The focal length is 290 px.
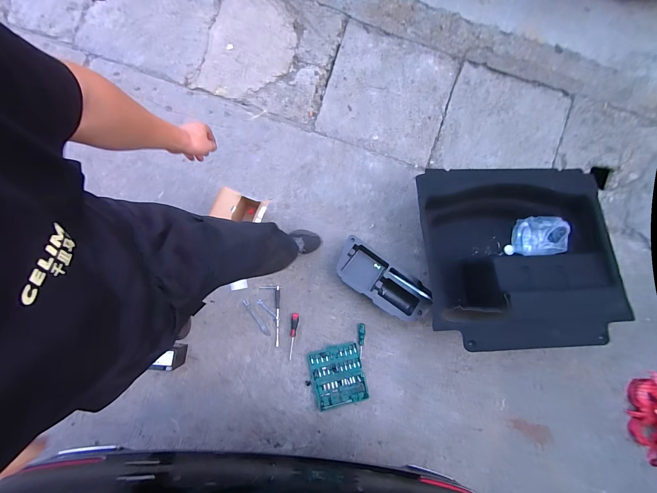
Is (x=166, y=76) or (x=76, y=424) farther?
(x=166, y=76)

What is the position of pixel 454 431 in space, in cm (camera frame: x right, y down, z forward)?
(55.3, 80.9, 124.8)

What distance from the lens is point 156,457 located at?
0.808 meters

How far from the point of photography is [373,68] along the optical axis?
150.2 cm

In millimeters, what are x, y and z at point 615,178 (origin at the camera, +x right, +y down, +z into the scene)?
(1458, -347, 1451)

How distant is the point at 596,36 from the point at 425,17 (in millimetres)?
869

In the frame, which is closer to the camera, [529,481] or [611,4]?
[529,481]

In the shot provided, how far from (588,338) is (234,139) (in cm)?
175.5

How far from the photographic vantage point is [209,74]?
145.9cm

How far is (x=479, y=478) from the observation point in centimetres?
117.8

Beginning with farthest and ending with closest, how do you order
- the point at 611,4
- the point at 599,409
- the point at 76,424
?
the point at 611,4
the point at 599,409
the point at 76,424

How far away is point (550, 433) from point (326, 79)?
6.507ft

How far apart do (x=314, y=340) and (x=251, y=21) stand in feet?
5.351

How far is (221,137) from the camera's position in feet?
4.706

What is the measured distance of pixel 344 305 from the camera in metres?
1.354

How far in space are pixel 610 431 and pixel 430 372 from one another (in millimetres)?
821

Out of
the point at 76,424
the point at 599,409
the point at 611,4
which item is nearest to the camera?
the point at 76,424

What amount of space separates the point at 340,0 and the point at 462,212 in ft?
4.172

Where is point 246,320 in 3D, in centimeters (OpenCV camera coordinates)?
(-37.4, 34.0, 130.3)

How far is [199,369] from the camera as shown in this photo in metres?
1.267

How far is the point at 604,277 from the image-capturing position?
1150 millimetres

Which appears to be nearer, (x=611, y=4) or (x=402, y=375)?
(x=402, y=375)

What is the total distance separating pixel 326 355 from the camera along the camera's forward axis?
1297mm
